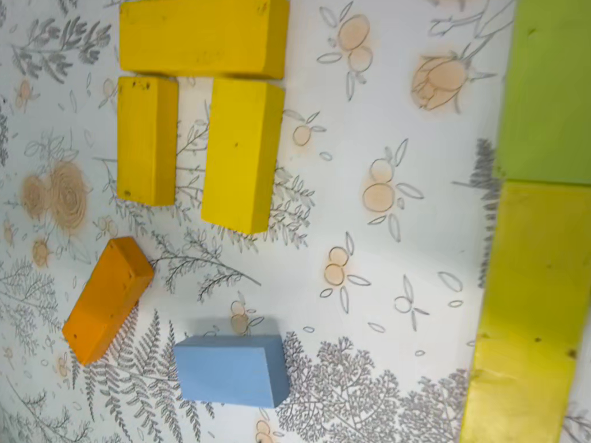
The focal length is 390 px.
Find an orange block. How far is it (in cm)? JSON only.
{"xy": [122, 276], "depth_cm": 21.9}
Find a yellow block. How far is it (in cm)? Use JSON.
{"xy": [555, 218], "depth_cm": 11.5}
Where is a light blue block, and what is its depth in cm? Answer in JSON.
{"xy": [229, 369], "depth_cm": 18.8}
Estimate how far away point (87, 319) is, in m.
0.241
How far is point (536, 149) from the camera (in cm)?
11.5
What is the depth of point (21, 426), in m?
0.337
